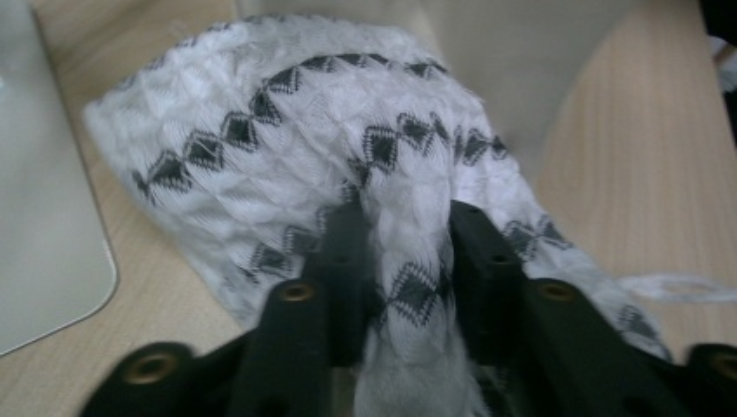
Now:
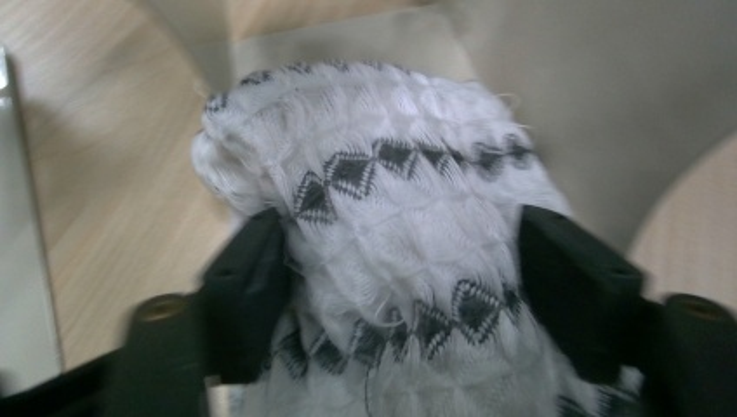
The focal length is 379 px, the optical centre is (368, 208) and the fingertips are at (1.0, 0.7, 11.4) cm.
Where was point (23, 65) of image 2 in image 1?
[47, 18]
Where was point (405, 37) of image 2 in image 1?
[387, 8]
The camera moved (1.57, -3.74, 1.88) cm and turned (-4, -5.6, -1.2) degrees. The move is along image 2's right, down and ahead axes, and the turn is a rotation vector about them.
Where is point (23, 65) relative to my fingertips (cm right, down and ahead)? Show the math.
Same point in image 1: (47, 18)
Lens distortion: small
Without the rotation = (47, 18) rotated by (4, 5.6, 1.2) degrees = (100, -7)
Disparity in x = 100 − 23 = 77 px
Pixels from centre = 100 − 368 = -268 px
Depth = (focal length × move right − pixels from centre × move ahead) ÷ disparity = (379 × 1.57 − (-268) × 1.88) ÷ 77 = (595.03 − (-503.84)) ÷ 77 = 1098.87 ÷ 77 = 14.3 cm
Right of the camera ≈ -13.2 cm
Down from the camera ≈ -5.5 cm
Offset = (right, down, depth) − fingertips = (-13.2, -5.5, 14.3) − (1.0, 0.7, 11.4) = (-14.2, -6.2, 2.9) cm
Would closing now pinch that exact spot? no
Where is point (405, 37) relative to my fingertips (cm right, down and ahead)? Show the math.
Same point in image 1: (387, 8)
Lens distortion: small
Without the rotation = (387, 8) rotated by (4, 5.6, 1.2) degrees = (431, -29)
Disparity in y = -29 − 37 = -66 px
Pixels from centre = -29 − 208 = -237 px
Depth = (focal length × move down − pixels from centre × move ahead) ÷ disparity = (379 × (-3.74) − (-237) × 1.88) ÷ (-66) = (-1417.46 − (-445.56)) ÷ (-66) = -971.9 ÷ (-66) = 14.7 cm
Right of the camera = (x − centre x) × depth ÷ focal length = (405 − 368) × 14.7 ÷ 379 = 1.4 cm
Down from the camera = (y − centre y) × depth ÷ focal length = (37 − 208) × 14.7 ÷ 379 = -6.6 cm
Offset = (right, down, depth) − fingertips = (1.4, -6.6, 14.7) − (1.0, 0.7, 11.4) = (0.4, -7.3, 3.3) cm
Would closing now pinch that exact spot? no
